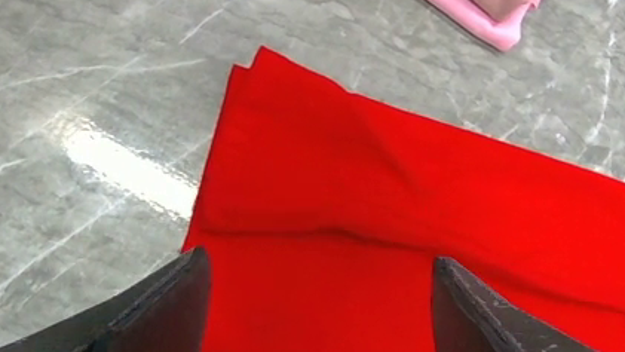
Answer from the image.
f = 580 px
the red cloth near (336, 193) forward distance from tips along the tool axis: 0.127 metres
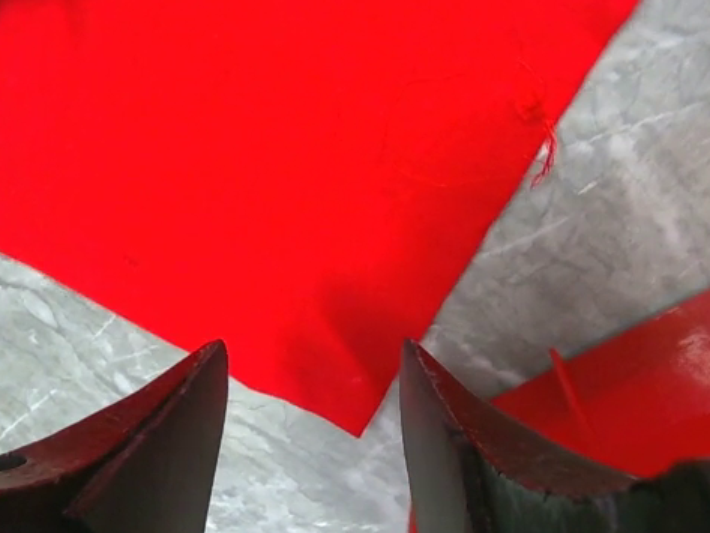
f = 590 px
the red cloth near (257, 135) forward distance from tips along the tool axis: 0.060 metres
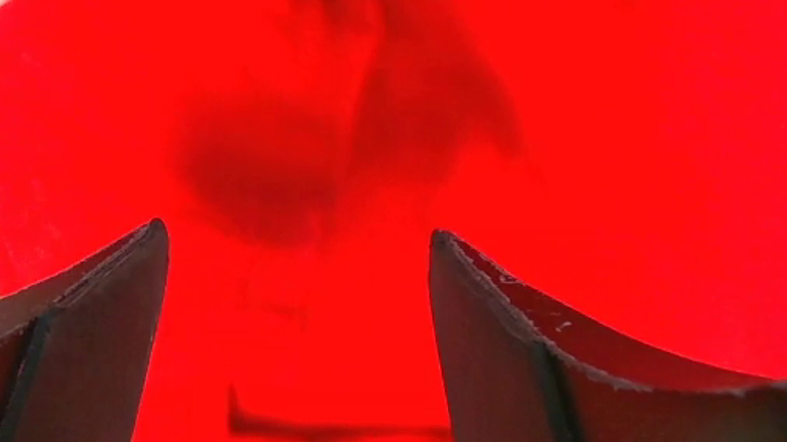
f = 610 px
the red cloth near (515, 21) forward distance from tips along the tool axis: 0.083 metres
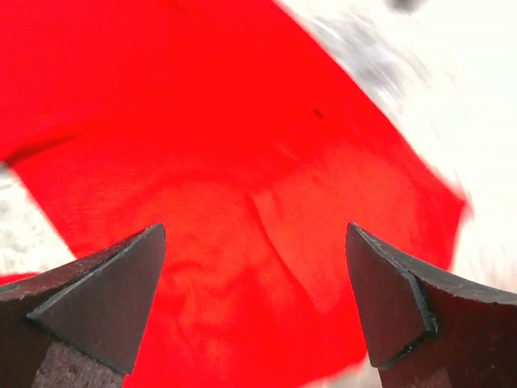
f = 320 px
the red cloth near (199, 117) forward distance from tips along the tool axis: 0.210 metres
